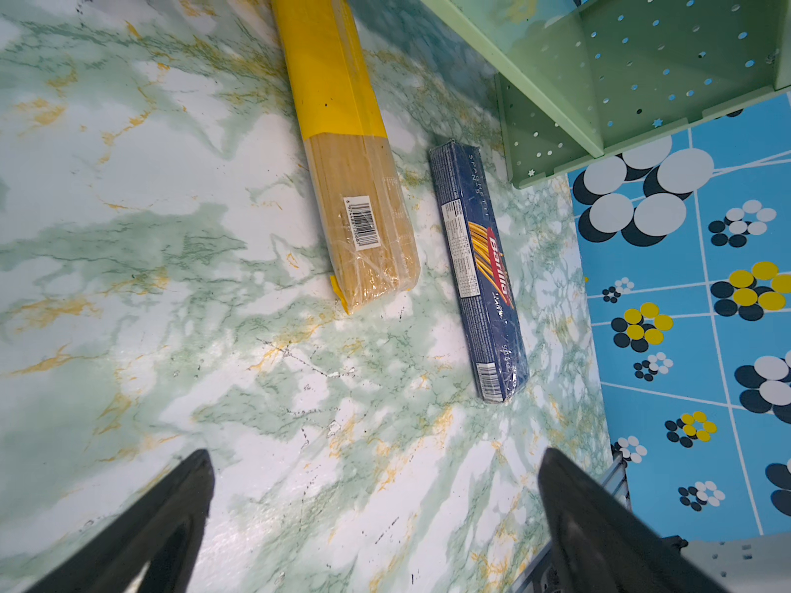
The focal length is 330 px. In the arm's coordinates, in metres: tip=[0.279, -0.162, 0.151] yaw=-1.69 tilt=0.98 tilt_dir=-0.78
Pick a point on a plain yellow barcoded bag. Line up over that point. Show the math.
Plain yellow barcoded bag: at (365, 219)
Going straight down, the gripper lands at: (211, 416)
Offset right in the image ≈ 0.086 m
Offset up in the image ≈ 0.128 m
Image right, in the arm's axes = (cos(yaw), sin(yaw)) = (cos(-1.69), sin(-1.69)) = (-0.119, -0.993)
Image up, in the arm's axes = (-sin(yaw), cos(yaw)) = (0.993, -0.119)
Move = offset right * image right + offset up * image up = 0.086 * (-0.119, -0.993) + 0.128 * (0.993, -0.119) = (0.117, -0.101) m
New position = tip + move = (0.279, -0.162) + (0.117, -0.101) = (0.396, -0.263) m
Distance to move = sqrt(0.117^2 + (-0.101)^2) = 0.155 m
Already lined up (within 0.02 m)? 0.155 >= 0.02, so no
